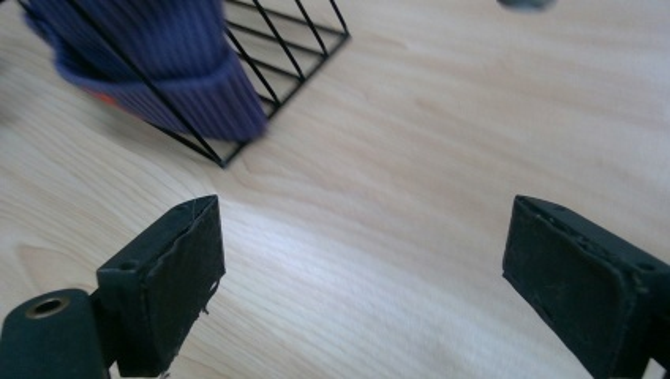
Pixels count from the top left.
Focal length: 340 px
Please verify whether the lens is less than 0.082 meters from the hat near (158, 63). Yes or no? no
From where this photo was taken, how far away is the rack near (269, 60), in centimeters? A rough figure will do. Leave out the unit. 29
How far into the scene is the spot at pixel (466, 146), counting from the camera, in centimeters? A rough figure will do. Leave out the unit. 22
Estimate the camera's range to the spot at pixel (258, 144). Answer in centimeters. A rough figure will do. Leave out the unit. 24
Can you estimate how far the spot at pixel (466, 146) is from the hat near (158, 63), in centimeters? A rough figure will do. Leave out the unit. 19
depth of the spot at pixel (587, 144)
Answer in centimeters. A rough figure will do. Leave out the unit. 21
